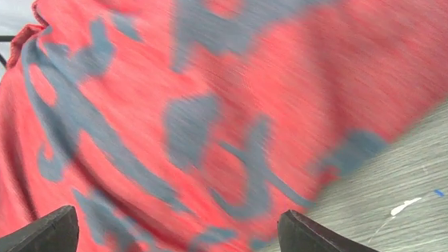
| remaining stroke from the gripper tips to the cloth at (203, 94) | 140mm. |
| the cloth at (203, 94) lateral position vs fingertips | Right 19mm. |
